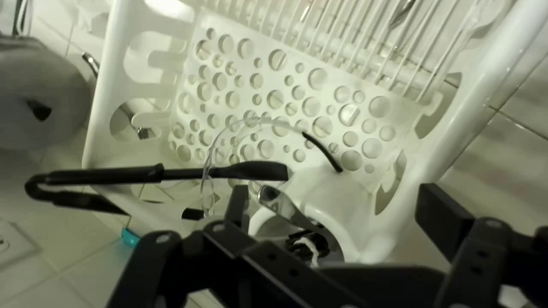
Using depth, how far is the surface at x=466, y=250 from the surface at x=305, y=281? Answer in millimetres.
51 millimetres
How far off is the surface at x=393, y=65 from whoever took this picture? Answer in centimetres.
31.4 centimetres
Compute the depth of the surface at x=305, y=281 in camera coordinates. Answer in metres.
0.081 metres
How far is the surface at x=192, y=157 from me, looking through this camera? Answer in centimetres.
44.3 centimetres
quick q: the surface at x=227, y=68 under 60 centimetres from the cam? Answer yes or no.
Yes
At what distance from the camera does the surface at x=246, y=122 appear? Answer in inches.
15.8 inches
